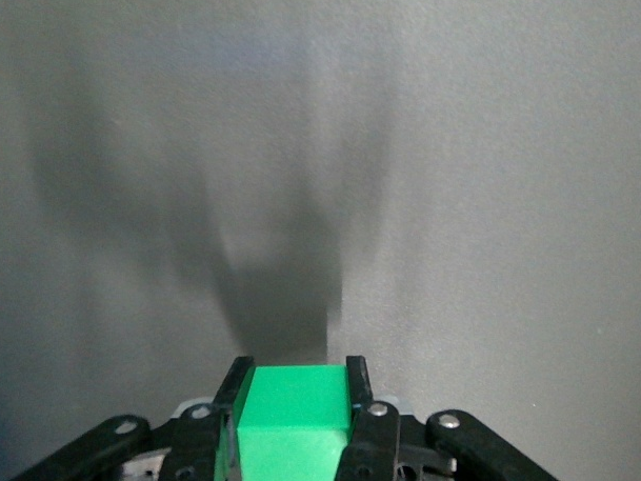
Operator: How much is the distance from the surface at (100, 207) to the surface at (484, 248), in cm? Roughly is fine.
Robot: Around 16 cm
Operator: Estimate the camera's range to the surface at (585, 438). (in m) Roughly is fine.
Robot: Around 0.21 m
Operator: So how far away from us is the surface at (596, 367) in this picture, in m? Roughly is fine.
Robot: Around 0.20 m
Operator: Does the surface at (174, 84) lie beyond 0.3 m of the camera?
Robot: No
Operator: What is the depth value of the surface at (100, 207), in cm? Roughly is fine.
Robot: Around 17 cm
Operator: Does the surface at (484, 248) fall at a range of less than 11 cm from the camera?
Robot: No
